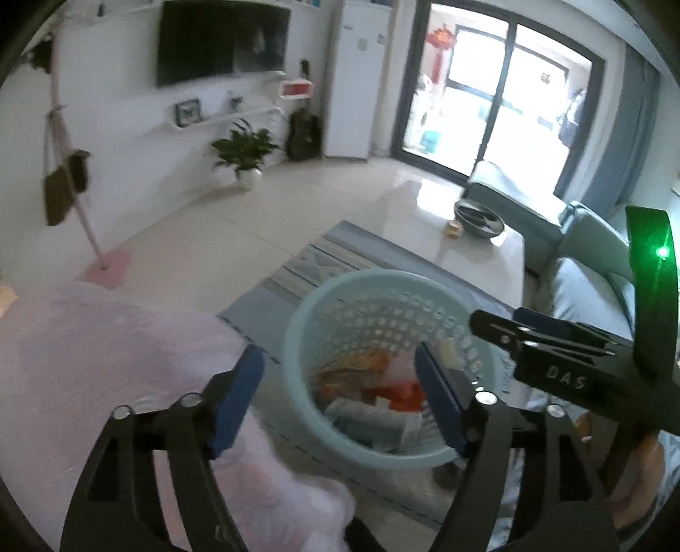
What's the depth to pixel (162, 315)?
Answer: Pixel (162, 315) lies at roughly 18 centimetres from the camera.
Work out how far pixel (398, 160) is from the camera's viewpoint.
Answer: The distance from the camera to pixel (398, 160) comes out to 265 centimetres.
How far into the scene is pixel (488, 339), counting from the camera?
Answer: The image puts pixel (488, 339) at a depth of 14 centimetres.
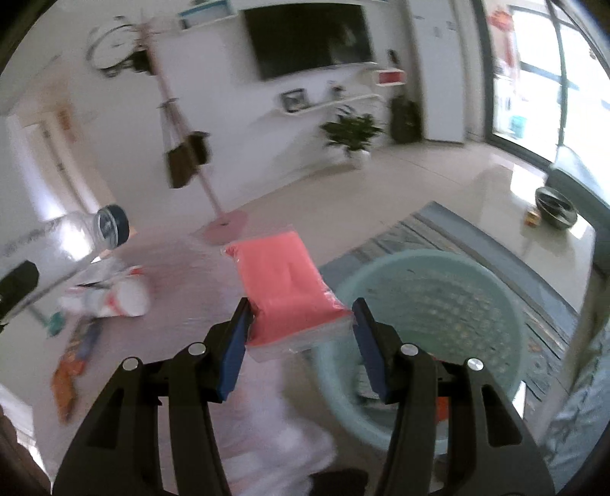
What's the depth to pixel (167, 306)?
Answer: Pixel (167, 306) lies at roughly 23 centimetres from the camera.
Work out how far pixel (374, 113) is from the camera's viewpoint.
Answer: The distance from the camera to pixel (374, 113) comes out to 185 centimetres.
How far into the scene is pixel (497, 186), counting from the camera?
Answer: The image puts pixel (497, 186) at a depth of 74 centimetres.
